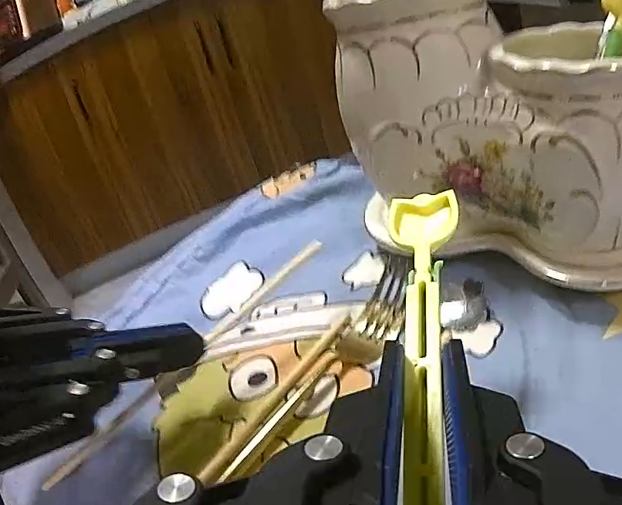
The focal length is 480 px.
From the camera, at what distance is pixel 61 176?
1321 mm

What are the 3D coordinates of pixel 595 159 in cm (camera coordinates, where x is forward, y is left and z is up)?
(15.0, -10.4, 3.5)

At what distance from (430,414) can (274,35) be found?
1342 millimetres

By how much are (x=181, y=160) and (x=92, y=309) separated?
55.8 centimetres

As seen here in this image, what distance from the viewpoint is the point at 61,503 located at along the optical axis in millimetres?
203

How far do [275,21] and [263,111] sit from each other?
0.270 m

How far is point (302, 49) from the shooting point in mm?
1304

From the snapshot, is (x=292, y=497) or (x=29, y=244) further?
(x=29, y=244)

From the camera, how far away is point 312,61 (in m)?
1.328

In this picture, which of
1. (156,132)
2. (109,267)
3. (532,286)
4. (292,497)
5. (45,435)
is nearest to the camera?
(292,497)

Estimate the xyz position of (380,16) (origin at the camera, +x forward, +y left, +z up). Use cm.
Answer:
(18.4, -2.6, 10.1)

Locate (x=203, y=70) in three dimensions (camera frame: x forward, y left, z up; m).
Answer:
(1.272, 0.327, 0.509)

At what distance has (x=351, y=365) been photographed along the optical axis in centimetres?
22.4

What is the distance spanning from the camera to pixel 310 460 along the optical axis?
0.078m

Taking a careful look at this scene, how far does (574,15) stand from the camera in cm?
42.3

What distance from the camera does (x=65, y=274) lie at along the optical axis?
4.861 ft

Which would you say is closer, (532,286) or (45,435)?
(45,435)

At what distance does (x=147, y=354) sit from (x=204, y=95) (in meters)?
1.242

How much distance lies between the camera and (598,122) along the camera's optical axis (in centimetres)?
14.5

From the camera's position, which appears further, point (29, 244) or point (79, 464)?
point (29, 244)

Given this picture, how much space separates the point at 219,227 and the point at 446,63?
0.774 feet

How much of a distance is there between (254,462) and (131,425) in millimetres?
84

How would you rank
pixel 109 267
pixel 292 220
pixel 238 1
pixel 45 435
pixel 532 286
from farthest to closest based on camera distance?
pixel 109 267, pixel 238 1, pixel 292 220, pixel 532 286, pixel 45 435
